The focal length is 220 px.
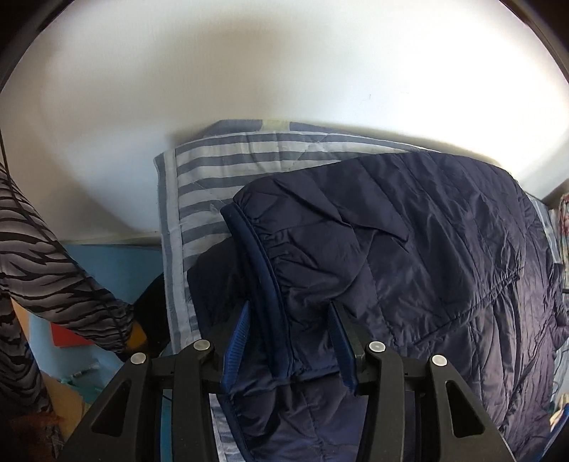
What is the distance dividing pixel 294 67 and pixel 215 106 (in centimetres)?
8.3

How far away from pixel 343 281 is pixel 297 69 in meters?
0.178

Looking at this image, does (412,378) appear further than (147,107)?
No

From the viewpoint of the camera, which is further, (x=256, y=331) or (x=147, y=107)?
(x=147, y=107)

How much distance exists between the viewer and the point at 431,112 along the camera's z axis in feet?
0.640

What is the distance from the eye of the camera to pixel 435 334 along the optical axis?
11.5cm

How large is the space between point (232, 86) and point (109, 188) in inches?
8.47

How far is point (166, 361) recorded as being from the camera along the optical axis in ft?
0.230

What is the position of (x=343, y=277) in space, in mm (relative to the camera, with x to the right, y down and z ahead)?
(34, 17, 118)

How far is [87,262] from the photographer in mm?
307

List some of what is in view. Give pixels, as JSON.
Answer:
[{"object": "striped sleeve", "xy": [53, 277]}]

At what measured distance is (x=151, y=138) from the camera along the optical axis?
0.191 metres

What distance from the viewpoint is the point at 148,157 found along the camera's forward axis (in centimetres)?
21.3

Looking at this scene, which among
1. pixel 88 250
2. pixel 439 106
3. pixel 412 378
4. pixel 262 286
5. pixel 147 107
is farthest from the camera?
pixel 88 250

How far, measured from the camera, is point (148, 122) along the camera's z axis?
0.171 m

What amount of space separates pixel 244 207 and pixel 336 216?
56 mm

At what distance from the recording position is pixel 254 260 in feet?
0.368

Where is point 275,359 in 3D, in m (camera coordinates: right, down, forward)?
(-0.003, 0.055, 0.100)
